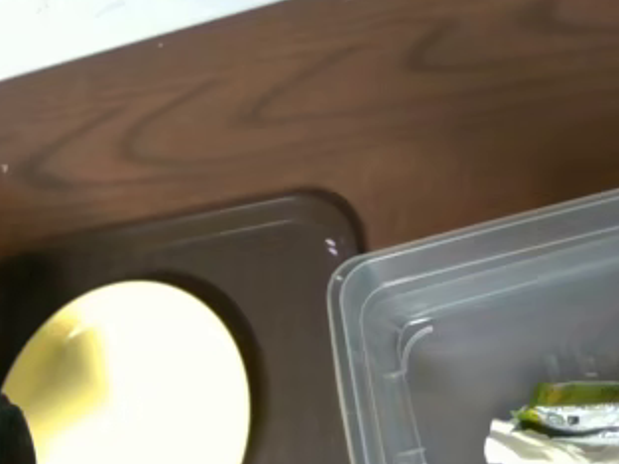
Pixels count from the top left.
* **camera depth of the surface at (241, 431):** 40.7 cm.
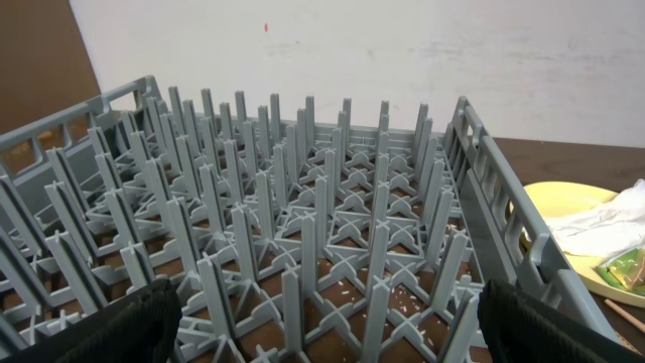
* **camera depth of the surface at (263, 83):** 58.8 cm.
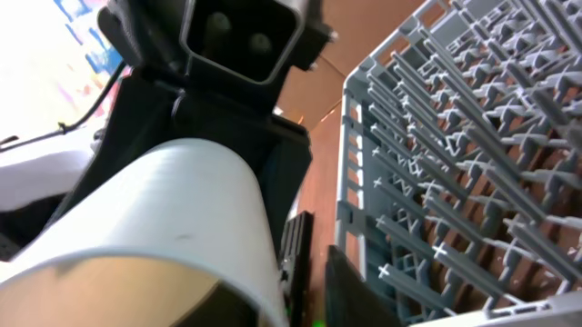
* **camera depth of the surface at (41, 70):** 133.5 cm.
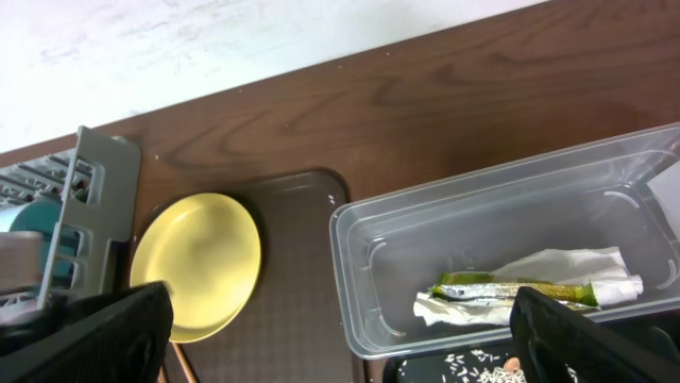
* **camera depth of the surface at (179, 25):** 44.4 cm.
